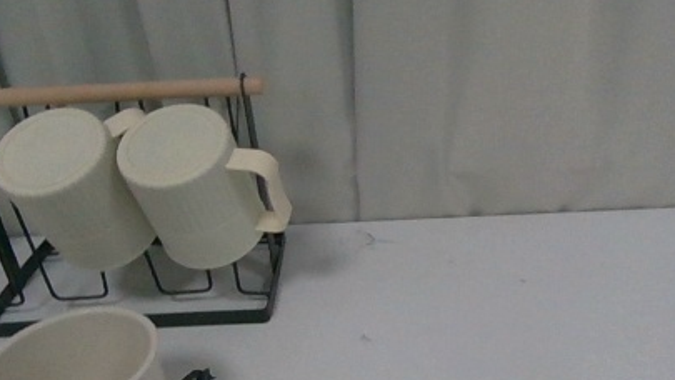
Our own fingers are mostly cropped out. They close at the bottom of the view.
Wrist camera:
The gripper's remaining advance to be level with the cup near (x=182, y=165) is 308mm.
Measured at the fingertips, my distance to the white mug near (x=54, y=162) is 400mm.
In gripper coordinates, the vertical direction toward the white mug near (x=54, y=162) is down.
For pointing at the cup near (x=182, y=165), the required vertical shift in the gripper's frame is down.
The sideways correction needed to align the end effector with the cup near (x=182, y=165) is 150mm left.
